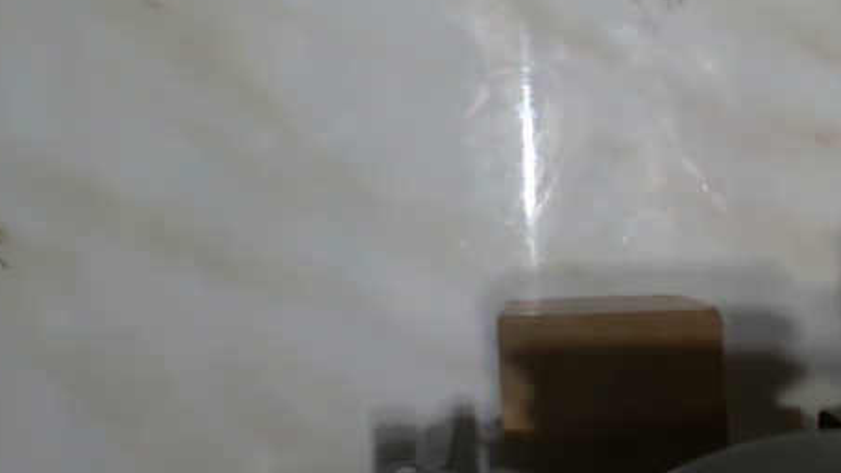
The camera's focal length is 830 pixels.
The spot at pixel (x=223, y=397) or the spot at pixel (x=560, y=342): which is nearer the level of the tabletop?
spot at pixel (x=223, y=397)

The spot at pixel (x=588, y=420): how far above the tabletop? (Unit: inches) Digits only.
2.4

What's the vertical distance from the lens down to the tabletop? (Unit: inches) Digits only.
10.8

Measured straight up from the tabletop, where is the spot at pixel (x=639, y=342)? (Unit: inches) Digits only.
2.4

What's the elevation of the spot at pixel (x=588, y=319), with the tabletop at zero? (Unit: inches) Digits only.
2.4

